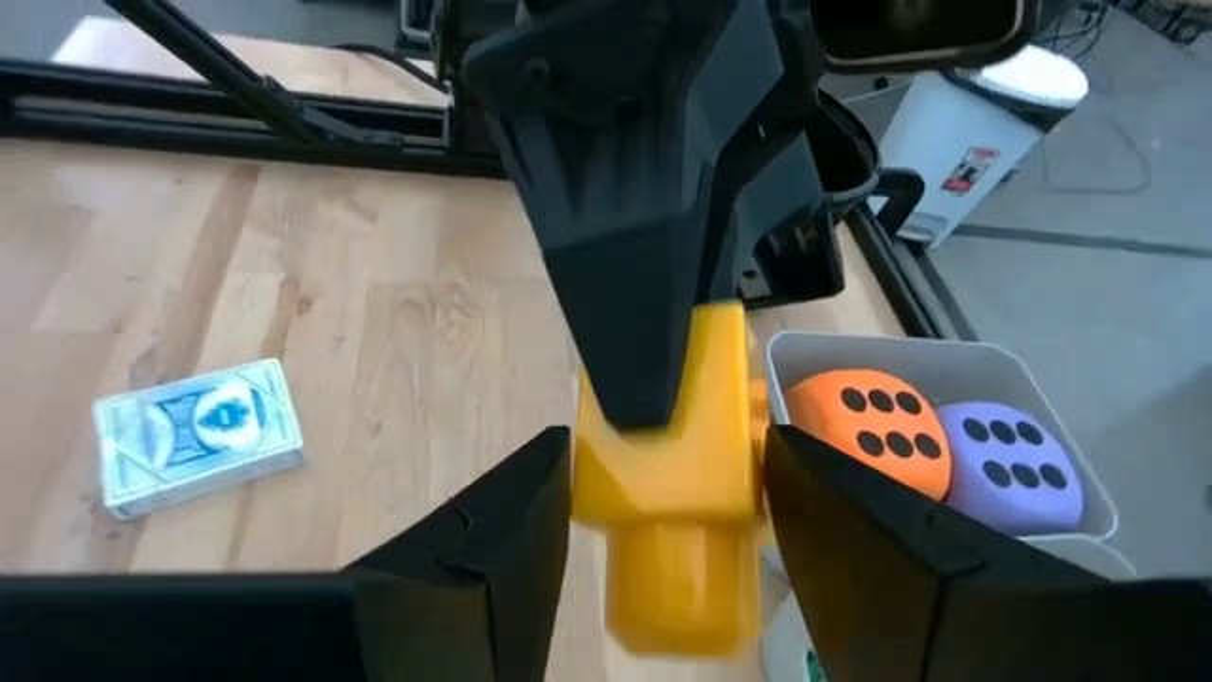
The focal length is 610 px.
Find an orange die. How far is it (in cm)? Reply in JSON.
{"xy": [853, 406], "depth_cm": 35.3}
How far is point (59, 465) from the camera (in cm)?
32.1
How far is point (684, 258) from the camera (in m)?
0.107
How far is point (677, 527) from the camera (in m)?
0.102
